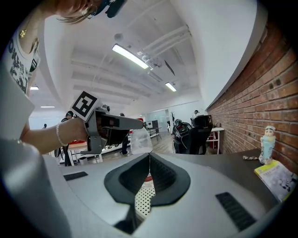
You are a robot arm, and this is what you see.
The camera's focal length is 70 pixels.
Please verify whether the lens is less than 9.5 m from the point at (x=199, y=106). yes
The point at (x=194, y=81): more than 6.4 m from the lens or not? no
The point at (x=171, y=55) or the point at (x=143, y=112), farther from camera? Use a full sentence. In terms of distance to the camera, between the point at (x=171, y=55) and the point at (x=143, y=112) the larger belongs to the point at (x=143, y=112).
